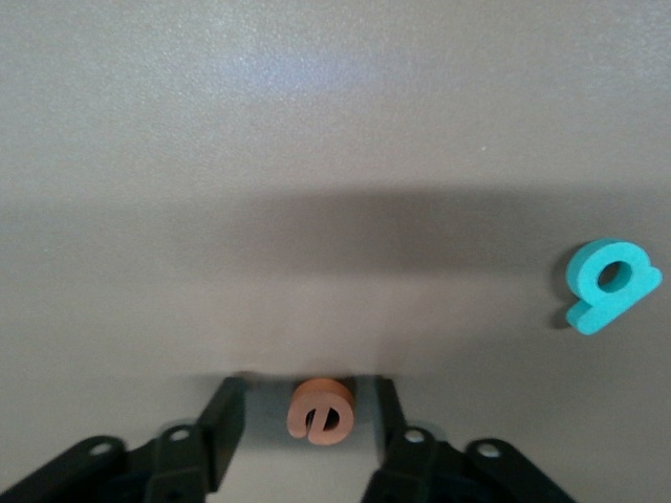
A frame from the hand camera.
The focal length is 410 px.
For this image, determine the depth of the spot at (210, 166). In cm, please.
13.8
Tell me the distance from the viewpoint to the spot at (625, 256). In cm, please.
13.3
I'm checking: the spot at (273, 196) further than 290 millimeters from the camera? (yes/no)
no
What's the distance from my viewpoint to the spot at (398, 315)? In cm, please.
14.9
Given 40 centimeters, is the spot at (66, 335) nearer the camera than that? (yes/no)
yes
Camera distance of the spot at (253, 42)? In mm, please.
127
